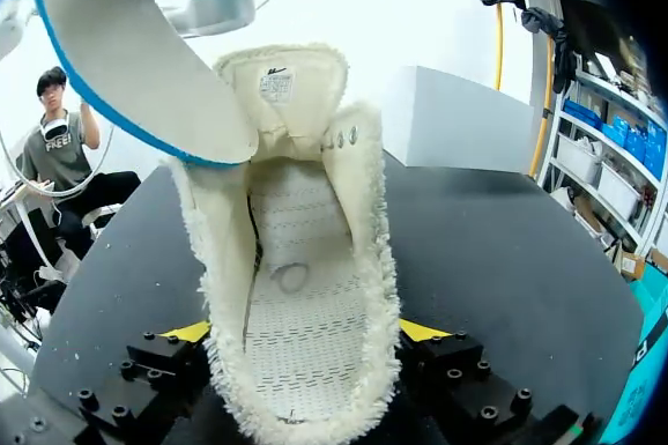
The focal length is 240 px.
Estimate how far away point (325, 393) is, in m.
0.089
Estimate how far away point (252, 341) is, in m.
0.109
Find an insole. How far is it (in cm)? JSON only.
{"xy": [304, 332], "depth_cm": 11.4}
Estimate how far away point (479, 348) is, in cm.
6.2
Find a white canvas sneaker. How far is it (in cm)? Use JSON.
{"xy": [287, 227], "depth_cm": 18.3}
